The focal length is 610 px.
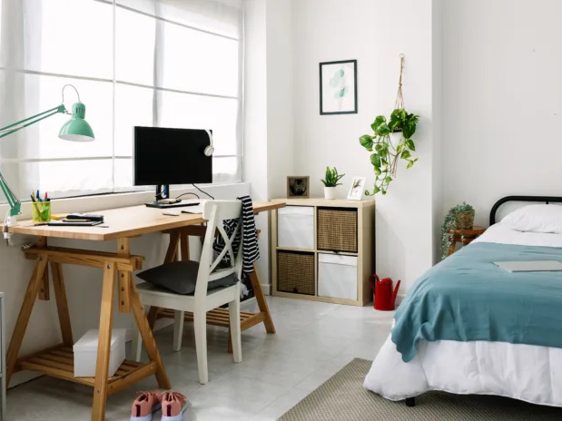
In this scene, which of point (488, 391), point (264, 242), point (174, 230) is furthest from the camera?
point (264, 242)

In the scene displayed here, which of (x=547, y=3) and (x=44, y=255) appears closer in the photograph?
(x=44, y=255)

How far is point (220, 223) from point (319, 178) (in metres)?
2.14

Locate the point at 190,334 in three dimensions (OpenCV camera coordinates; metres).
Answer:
(-0.57, 0.78, 3.85)

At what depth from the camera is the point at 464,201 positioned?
15.2 ft

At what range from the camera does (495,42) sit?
4.49m

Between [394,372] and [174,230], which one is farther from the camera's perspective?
[174,230]

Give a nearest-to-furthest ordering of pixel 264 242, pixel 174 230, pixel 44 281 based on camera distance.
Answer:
pixel 44 281, pixel 174 230, pixel 264 242

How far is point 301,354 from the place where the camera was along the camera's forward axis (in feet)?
11.4

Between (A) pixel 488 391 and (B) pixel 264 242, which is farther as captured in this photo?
(B) pixel 264 242

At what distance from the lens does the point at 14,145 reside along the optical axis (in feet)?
10.1

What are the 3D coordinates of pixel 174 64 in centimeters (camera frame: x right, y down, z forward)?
(-73, -100, 420)

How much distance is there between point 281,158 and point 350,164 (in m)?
0.57

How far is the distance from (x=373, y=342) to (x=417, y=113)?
171cm

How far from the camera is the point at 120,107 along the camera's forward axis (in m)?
3.72

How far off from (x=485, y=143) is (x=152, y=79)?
8.08 ft

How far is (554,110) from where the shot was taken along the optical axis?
4323 mm

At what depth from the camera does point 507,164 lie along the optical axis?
4504 millimetres

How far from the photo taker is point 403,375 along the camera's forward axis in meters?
2.67

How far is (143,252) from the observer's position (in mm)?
3797

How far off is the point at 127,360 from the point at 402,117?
8.24 ft

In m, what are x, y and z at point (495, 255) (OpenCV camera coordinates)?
(1.13, 0.24, 3.19)

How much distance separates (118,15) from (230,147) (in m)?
1.45
